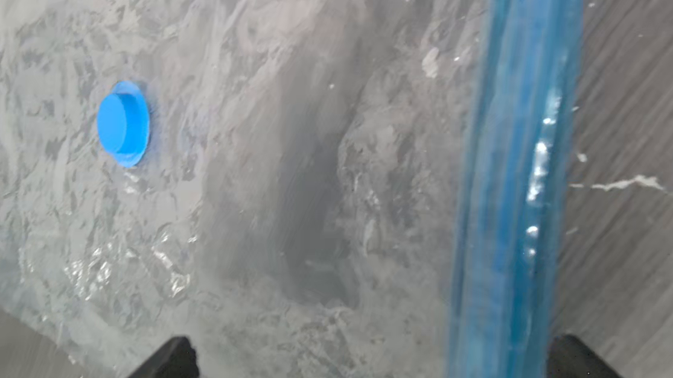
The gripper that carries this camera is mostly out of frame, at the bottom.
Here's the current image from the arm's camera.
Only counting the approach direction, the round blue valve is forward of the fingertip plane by 0.164 m.
